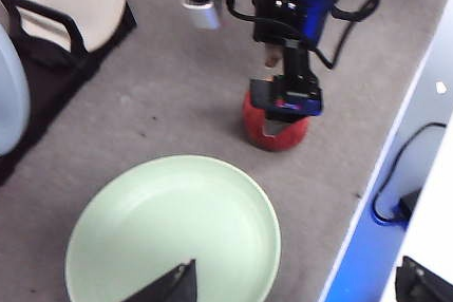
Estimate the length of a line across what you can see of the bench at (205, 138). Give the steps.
Physical span: about 34.6 cm
Edges: (85, 87), (357, 203)
Span in the image = sqrt((357 - 85)^2 + (203 - 87)^2) = 296 px
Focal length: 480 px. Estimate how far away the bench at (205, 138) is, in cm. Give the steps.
Depth = focal length * physical span / span in the image = 480 * 34.6 / 296 = 56.1 cm
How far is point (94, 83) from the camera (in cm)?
57.1
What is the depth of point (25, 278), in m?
0.472
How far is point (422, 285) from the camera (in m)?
0.112
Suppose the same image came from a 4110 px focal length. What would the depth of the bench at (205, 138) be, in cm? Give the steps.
Depth = focal length * physical span / span in the image = 4110 * 34.6 / 296 = 480.4 cm
